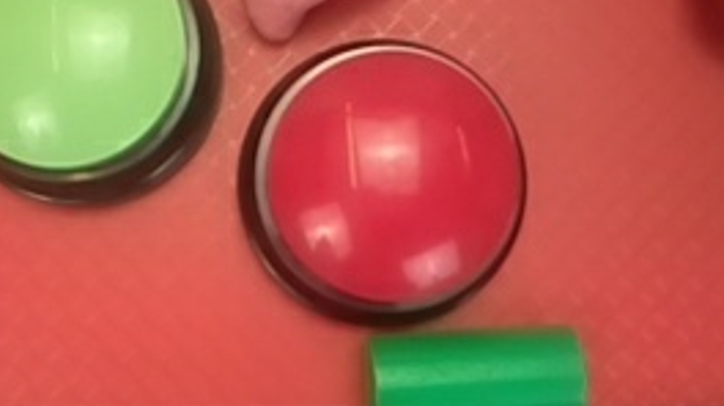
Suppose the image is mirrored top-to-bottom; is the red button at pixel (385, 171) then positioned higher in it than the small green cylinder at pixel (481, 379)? no
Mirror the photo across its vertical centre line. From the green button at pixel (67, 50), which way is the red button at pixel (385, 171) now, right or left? left
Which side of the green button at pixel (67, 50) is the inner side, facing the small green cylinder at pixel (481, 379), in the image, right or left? right
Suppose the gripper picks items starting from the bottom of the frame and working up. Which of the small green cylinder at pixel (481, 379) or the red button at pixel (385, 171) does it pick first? the small green cylinder
